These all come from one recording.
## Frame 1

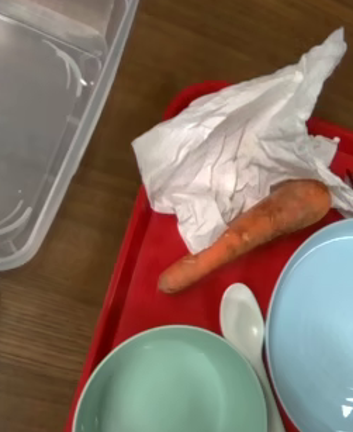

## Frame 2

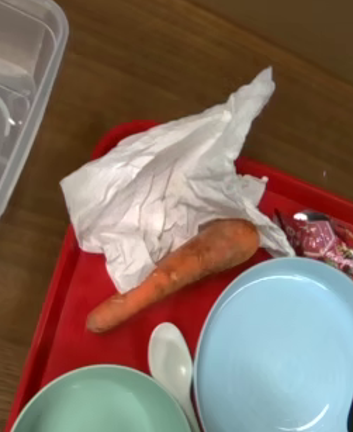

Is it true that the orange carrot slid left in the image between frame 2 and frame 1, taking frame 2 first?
no

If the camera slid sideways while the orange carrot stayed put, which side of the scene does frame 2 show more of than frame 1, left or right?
right

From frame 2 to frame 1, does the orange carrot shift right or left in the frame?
right

